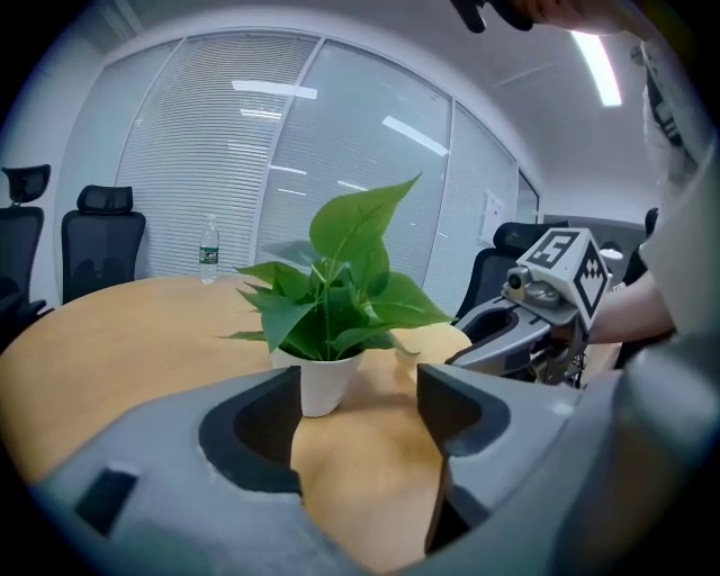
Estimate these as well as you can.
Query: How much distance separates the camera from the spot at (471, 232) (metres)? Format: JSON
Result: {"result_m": 1.266}
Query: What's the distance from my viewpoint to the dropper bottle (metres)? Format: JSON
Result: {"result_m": null}
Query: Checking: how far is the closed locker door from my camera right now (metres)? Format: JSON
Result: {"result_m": null}
